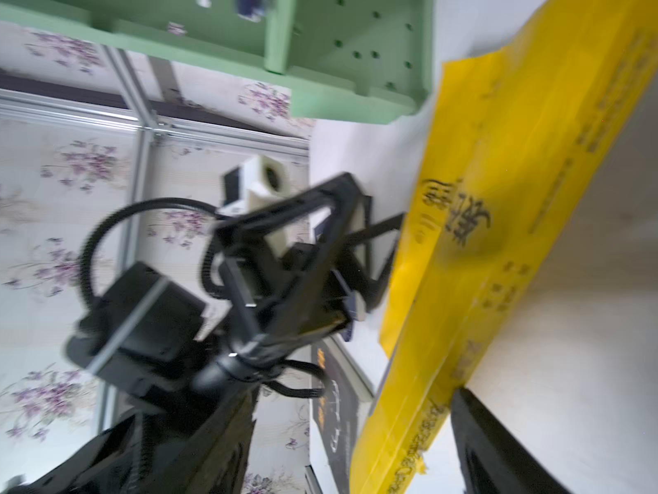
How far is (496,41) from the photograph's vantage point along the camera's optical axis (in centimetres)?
15.3

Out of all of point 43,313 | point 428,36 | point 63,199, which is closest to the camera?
point 428,36

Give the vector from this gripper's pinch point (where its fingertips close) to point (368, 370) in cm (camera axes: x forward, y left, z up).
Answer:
(21.8, -4.0, -8.1)

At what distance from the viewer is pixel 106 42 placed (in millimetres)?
161

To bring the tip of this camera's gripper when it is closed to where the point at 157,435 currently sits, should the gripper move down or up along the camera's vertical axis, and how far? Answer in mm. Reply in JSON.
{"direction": "down", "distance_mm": 70}

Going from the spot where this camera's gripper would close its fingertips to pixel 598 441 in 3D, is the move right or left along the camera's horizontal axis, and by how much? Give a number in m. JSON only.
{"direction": "right", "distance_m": 0.093}

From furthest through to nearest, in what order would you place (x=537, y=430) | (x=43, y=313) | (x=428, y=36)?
(x=43, y=313)
(x=428, y=36)
(x=537, y=430)

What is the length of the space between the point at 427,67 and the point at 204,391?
28.6cm

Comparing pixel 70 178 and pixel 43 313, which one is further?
pixel 70 178

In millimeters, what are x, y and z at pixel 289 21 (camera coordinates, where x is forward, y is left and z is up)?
(139, 19, 105)

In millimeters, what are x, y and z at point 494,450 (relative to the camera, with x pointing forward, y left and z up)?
(64, -40, -46)

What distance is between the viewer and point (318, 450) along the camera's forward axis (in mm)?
527

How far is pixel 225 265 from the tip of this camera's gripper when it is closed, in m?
0.09

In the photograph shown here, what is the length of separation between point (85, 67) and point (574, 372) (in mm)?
907

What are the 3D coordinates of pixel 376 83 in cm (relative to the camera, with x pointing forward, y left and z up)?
(21.0, -3.7, 11.8)

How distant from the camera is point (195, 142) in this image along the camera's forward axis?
72.4 centimetres

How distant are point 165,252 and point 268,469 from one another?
506 millimetres

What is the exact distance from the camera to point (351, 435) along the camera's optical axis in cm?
31.3

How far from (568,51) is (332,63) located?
0.556 ft

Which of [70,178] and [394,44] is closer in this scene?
[394,44]

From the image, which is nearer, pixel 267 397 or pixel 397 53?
pixel 397 53

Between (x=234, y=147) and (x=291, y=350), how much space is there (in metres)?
0.69

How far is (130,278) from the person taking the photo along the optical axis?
193 millimetres

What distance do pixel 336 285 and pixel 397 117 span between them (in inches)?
6.31

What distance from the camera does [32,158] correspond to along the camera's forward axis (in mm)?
635

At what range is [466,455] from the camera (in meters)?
0.08

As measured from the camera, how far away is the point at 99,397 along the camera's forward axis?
55.3 cm
